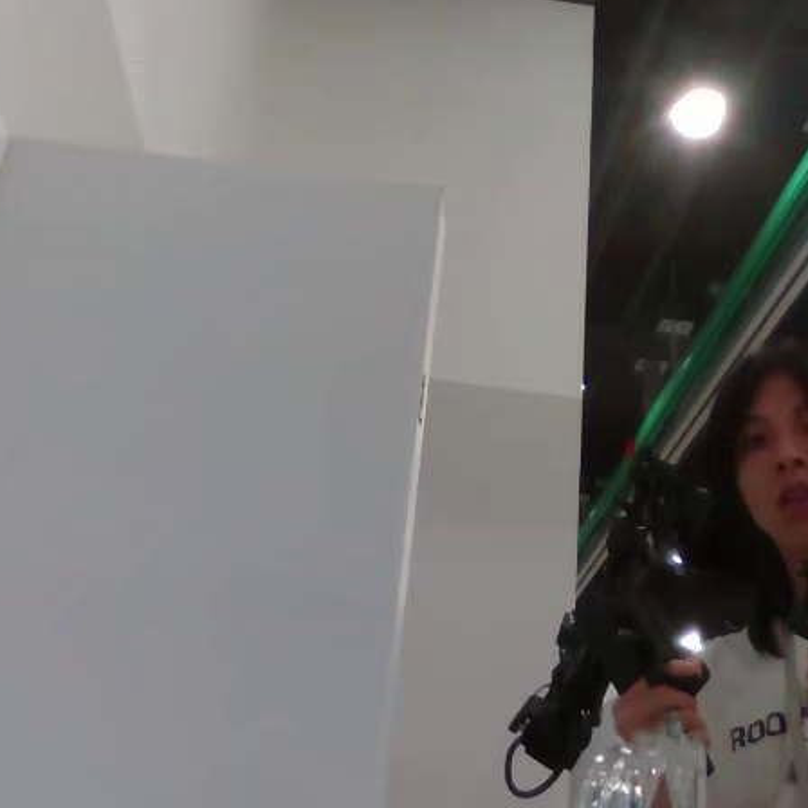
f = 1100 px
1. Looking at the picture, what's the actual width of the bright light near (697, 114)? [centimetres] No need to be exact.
19 centimetres
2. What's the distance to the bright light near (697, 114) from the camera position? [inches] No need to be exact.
147 inches
